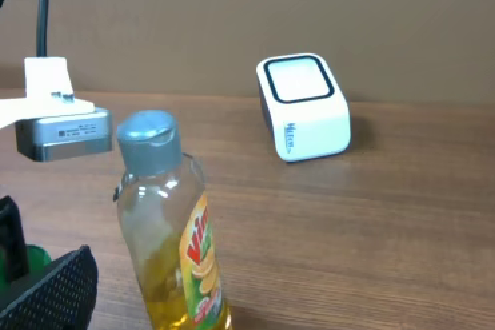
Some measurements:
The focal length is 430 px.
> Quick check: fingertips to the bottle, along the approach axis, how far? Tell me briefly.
114 millimeters forward.
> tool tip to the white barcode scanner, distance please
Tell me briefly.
roughly 391 millimeters
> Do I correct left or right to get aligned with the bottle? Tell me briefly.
Left, no doubt.
